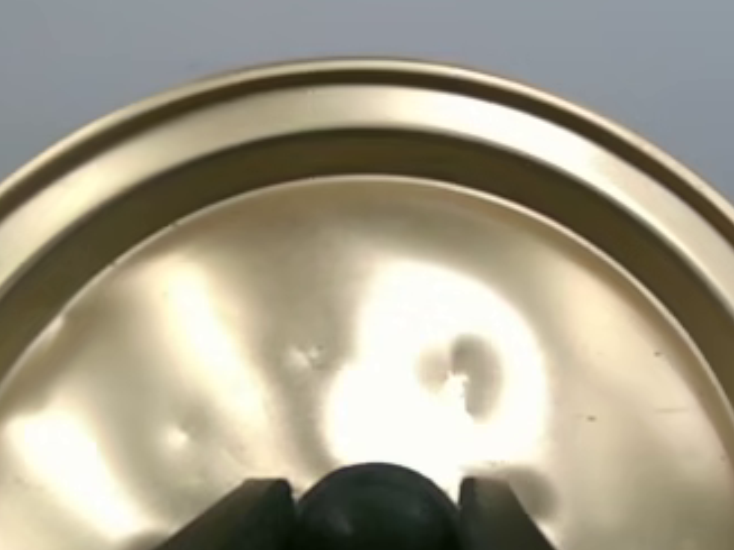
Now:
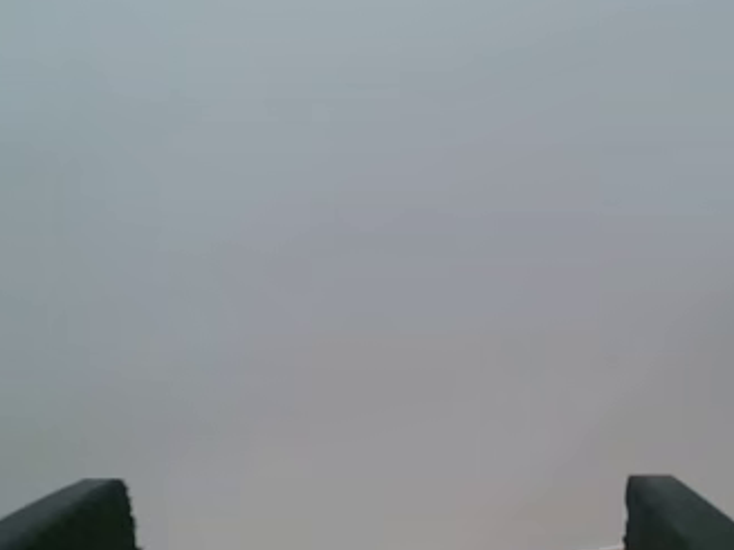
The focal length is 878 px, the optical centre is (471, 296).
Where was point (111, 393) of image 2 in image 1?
out of view
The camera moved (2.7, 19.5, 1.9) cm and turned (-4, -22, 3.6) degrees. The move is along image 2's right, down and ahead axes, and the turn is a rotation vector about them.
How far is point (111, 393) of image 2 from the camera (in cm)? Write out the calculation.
Same point in image 1: out of view, so can't triangulate
Depth: about 48.9 cm
